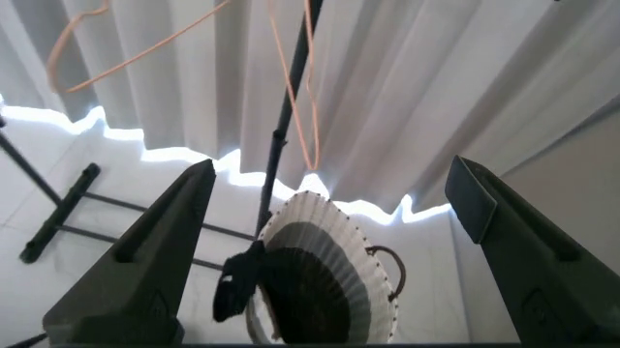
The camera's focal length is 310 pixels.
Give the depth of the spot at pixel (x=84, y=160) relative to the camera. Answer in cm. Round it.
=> around 124 cm
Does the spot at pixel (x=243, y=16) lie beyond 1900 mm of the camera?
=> no
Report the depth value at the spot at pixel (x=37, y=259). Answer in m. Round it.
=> around 1.02 m
